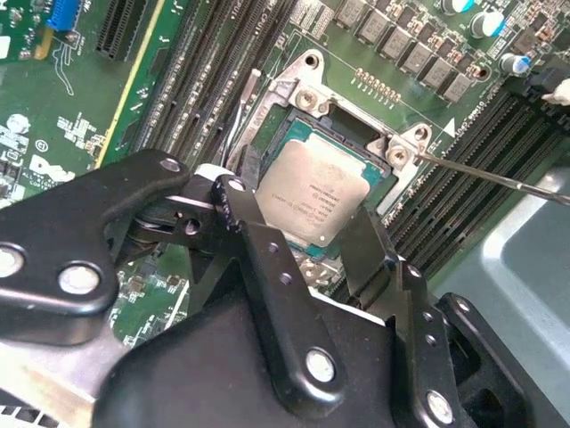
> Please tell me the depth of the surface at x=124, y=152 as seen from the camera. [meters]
It's about 0.144 m away.
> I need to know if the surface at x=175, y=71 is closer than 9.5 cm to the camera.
No
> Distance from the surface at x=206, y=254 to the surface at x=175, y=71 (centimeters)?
That's roughly 7.7 cm.
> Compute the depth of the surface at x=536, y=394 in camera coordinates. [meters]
That's 0.087 m.
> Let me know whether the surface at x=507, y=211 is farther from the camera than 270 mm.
No
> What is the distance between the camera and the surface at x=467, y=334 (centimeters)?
The surface at x=467, y=334 sits about 10.1 cm away.
